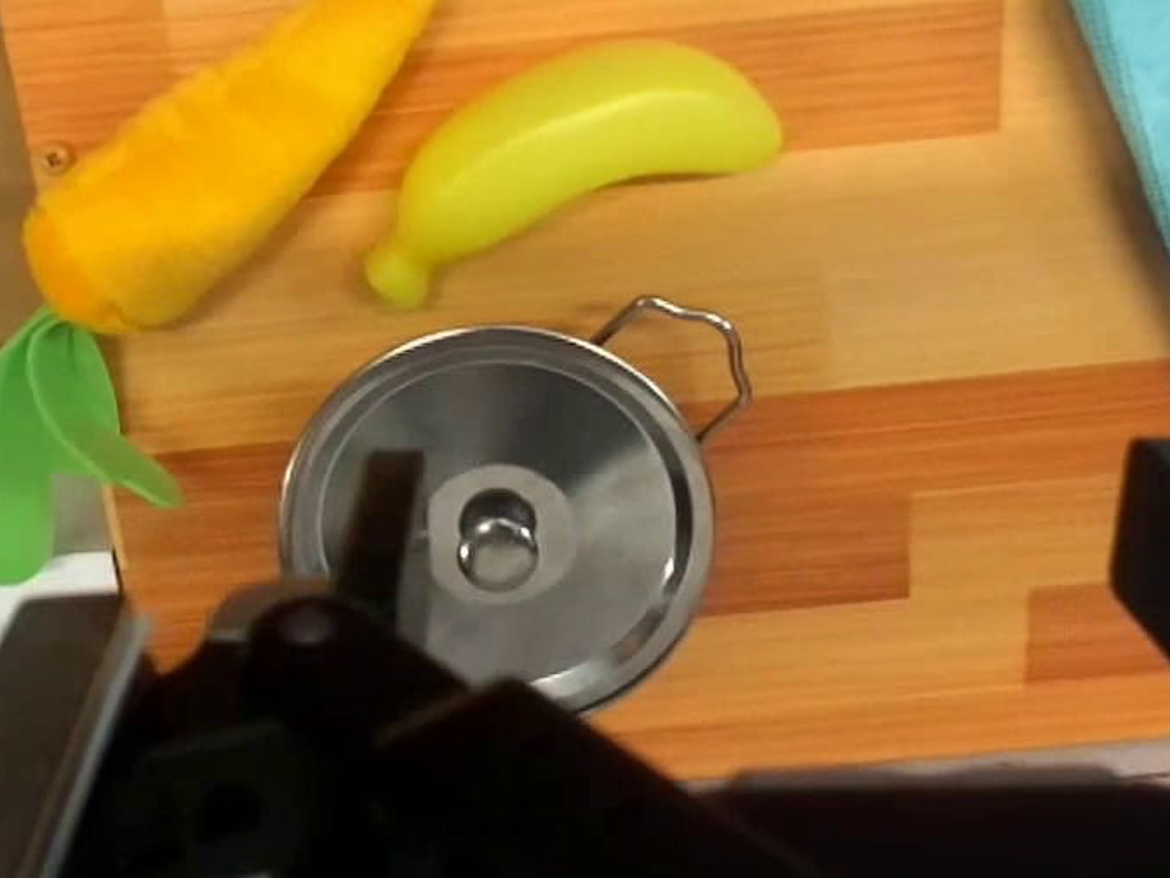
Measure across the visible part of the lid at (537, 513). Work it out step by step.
True size: about 9.8 cm
Edges: (330, 395), (699, 606)
Apparent size = sqrt((699 - 330)^2 + (606 - 395)^2) = 425 px
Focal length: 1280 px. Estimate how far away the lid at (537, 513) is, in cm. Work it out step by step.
Distance = focal length * true size / apparent size = 1280 * 9.8 / 425 = 29.5 cm
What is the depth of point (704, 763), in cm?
34.7
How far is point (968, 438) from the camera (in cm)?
31.8
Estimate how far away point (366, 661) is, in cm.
10.9
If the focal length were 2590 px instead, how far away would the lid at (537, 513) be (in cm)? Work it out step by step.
Distance = focal length * true size / apparent size = 2590 * 9.8 / 425 = 59.7 cm
